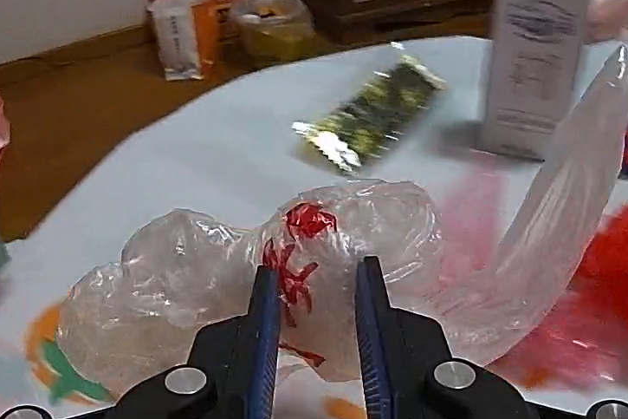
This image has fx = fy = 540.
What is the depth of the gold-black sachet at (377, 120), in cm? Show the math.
Real size ≈ 4.1 cm
Opposite edges: (356, 92), (395, 143)
Apparent size = sqrt((395 - 356)^2 + (143 - 92)^2) = 64 px
Depth = focal length * real size / apparent size = 540 * 4.1 / 64 = 34.6 cm
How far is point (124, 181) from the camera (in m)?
0.311
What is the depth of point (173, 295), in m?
0.139
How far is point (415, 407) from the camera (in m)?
0.072
